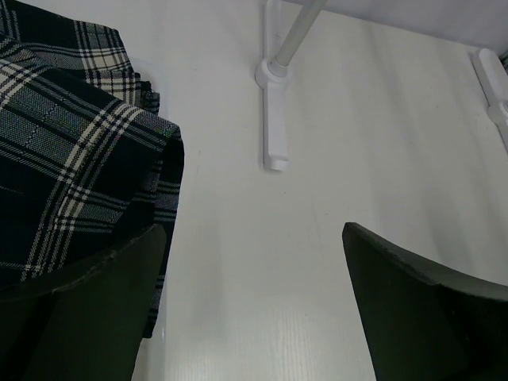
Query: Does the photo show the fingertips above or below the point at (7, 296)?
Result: The fingertips appear above the point at (7, 296) in the photo.
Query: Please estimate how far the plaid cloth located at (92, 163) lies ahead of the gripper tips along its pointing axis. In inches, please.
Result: Looks like 2.3 inches.
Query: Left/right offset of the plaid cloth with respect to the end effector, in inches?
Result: Approximately 3.9 inches to the left.
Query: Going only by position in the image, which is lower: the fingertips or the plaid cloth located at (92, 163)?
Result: In the image, the fingertips appear lower than the plaid cloth located at (92, 163).
